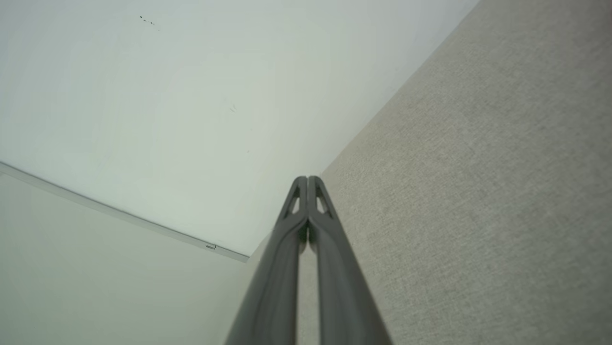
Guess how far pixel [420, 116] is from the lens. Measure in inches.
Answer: around 11.8 inches
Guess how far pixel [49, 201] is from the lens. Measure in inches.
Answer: around 33.8 inches
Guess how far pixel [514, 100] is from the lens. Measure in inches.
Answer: around 7.7 inches
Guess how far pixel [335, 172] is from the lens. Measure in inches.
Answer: around 18.2 inches
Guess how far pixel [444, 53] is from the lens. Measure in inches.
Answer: around 13.0 inches
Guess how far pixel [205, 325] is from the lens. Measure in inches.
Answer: around 35.6 inches
